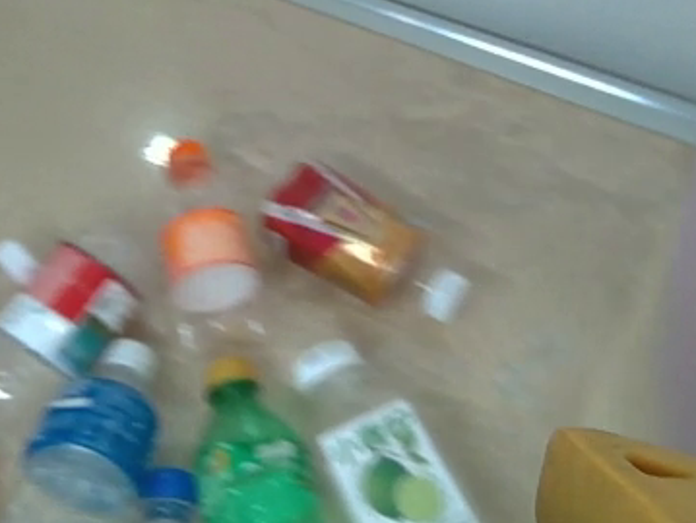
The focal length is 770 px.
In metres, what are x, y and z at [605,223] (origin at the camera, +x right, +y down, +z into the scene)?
(0.170, -0.027, 0.537)

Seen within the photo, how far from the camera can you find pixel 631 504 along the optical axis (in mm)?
81

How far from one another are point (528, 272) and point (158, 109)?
0.994 feet

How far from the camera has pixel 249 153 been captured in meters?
0.566

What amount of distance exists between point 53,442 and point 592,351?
31.8cm

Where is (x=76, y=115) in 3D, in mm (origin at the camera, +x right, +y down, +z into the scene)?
(-218, -117, 584)

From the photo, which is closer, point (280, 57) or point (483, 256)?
point (483, 256)

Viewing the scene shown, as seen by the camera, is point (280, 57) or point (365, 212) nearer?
point (365, 212)

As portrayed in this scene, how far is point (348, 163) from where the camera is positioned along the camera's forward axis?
562 mm

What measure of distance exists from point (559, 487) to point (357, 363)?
0.353m

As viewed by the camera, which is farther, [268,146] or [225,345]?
[268,146]

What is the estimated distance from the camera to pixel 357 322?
49.7 centimetres

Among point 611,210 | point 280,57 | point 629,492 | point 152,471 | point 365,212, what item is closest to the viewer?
point 629,492

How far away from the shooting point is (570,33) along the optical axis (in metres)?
0.665

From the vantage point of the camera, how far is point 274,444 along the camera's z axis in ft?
1.336

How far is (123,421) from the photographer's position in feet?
1.322

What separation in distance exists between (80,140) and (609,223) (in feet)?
1.277

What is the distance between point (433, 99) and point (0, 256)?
0.337 m

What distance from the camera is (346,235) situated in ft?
1.523

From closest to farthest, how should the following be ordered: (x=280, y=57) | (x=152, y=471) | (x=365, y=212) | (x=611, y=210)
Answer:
(x=152, y=471) < (x=365, y=212) < (x=611, y=210) < (x=280, y=57)

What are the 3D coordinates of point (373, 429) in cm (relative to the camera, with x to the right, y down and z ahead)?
(1.2, 8.8, 42.0)

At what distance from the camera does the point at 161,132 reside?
577mm

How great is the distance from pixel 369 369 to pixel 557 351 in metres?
0.116
